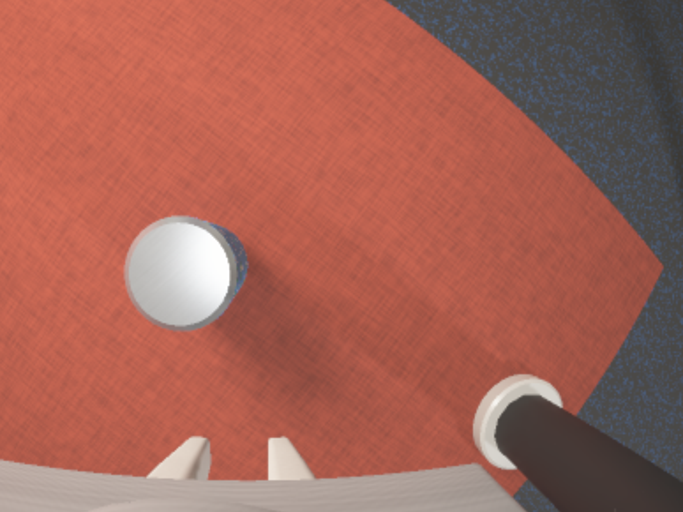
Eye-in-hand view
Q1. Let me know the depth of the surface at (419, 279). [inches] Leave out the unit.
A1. 15.6

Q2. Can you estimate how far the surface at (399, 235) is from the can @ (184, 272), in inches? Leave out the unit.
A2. 7.8

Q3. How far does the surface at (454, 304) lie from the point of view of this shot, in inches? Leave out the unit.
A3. 15.8

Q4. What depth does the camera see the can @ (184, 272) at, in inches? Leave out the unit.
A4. 9.8

